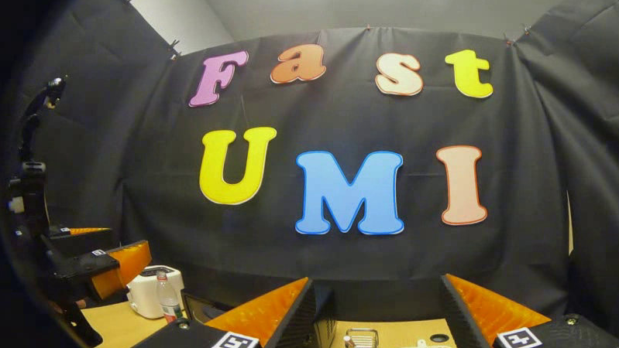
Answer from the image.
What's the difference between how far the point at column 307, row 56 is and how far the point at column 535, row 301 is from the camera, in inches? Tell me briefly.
19.0 inches.
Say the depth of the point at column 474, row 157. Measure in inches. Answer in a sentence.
It's about 25.9 inches away.
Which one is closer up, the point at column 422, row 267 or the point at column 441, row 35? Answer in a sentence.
The point at column 422, row 267 is closer to the camera.
